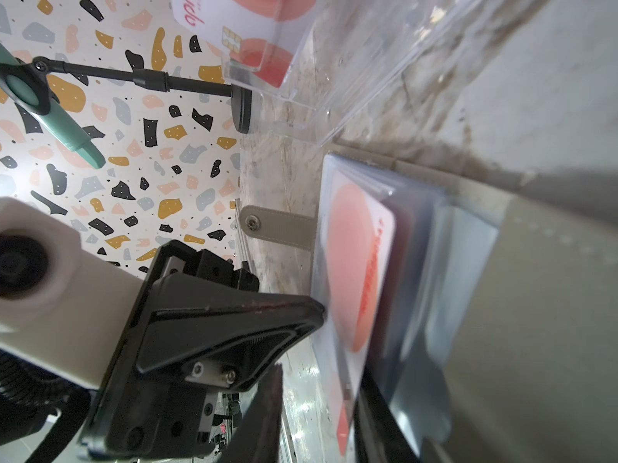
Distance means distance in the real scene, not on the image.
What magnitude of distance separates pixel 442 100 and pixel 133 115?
0.609m

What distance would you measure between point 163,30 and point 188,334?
54.8cm

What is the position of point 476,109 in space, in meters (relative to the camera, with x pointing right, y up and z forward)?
(0.041, 0.028, 0.061)

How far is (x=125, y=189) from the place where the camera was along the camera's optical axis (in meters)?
0.576

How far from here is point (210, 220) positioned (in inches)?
26.36

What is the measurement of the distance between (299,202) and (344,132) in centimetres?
7.5

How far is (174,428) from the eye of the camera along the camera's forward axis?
133 mm

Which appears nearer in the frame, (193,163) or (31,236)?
(31,236)

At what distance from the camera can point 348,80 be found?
11.8cm

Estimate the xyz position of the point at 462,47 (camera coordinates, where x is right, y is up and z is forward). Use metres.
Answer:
(0.039, 0.044, 0.065)

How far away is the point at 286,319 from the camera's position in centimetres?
11.0

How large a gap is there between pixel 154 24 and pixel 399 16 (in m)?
0.545

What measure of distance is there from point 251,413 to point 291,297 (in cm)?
4.8

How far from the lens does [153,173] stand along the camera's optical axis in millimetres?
577

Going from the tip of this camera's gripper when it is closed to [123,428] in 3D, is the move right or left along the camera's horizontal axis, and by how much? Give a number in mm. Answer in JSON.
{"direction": "left", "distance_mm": 78}

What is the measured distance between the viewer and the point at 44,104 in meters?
0.347

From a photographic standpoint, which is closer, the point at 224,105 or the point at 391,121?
the point at 391,121

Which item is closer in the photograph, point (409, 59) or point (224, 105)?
point (409, 59)

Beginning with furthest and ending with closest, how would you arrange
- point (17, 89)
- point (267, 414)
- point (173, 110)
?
point (173, 110) → point (17, 89) → point (267, 414)

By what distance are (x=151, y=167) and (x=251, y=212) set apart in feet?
1.684

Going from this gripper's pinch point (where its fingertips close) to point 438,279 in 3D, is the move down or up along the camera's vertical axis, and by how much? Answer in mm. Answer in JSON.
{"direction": "up", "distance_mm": 38}

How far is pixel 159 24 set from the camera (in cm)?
45.9

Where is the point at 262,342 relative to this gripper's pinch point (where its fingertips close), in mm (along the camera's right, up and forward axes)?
(-28, -5, 45)

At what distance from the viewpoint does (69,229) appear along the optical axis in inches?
4.15

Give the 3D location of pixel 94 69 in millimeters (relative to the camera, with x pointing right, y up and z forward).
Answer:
(-282, 200, 350)

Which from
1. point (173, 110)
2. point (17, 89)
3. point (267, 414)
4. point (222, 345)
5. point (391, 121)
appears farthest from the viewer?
point (173, 110)

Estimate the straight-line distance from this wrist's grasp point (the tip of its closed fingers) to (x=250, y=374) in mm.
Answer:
63
